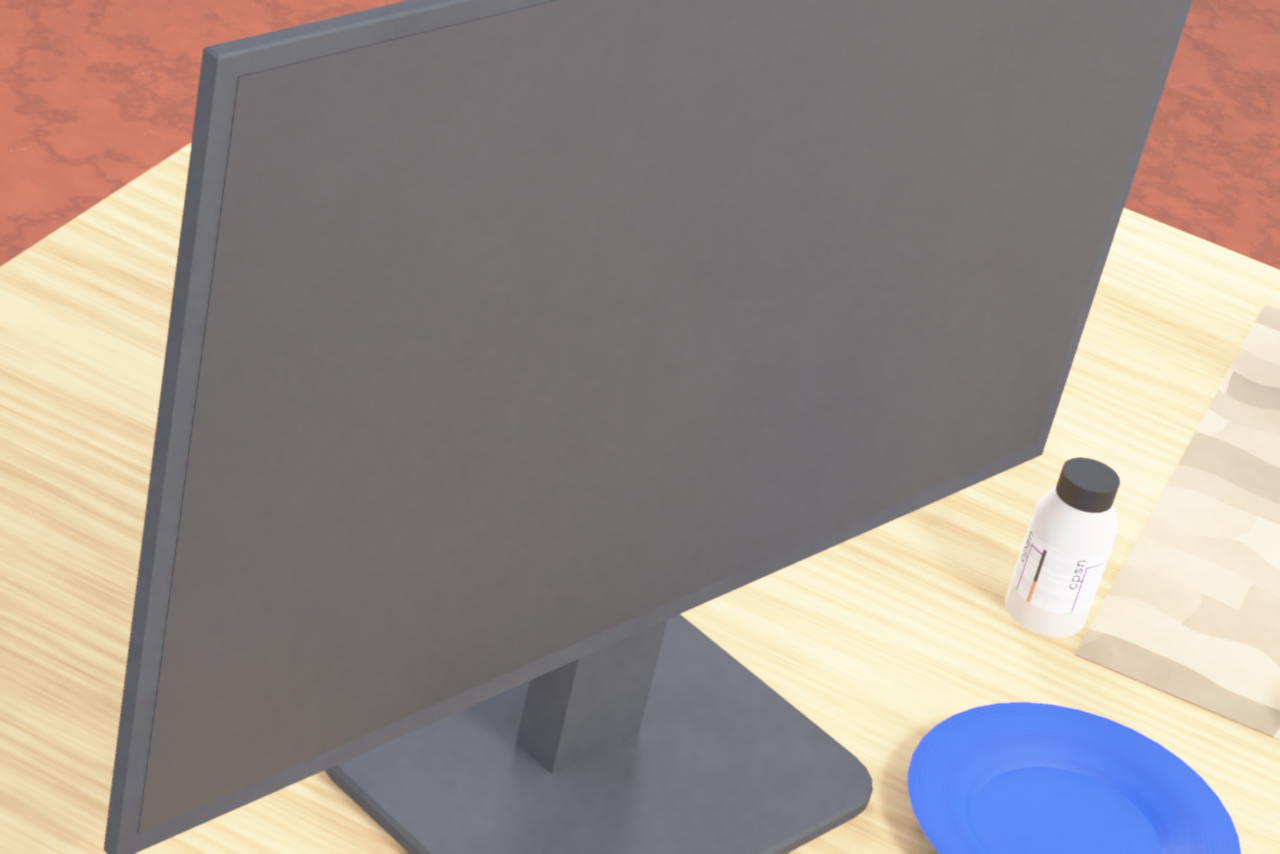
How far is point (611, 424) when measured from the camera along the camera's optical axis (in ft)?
3.928

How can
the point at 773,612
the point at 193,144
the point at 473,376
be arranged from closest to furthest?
the point at 193,144 → the point at 473,376 → the point at 773,612

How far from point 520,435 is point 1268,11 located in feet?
9.624

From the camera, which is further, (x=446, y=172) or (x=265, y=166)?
(x=446, y=172)

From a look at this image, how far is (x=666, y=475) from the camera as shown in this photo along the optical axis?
1.247 metres

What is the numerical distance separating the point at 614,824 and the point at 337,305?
367 millimetres

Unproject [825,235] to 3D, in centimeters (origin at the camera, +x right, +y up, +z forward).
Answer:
(7.7, 8.0, 123.3)

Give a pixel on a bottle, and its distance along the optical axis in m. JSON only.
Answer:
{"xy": [1065, 550], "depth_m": 1.483}

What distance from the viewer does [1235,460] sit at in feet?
5.531

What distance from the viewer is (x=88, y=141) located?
9.975 ft

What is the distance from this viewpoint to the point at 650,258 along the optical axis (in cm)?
115.4

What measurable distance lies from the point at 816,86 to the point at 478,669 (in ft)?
0.912

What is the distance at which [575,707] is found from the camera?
4.322 feet

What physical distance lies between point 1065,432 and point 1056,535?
20.4cm

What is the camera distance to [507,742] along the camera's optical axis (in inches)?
53.03

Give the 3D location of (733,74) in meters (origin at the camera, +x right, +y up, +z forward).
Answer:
(0.036, 0.134, 1.127)

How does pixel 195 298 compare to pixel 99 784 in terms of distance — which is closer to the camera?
pixel 195 298

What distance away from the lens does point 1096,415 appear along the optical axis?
1.699 meters
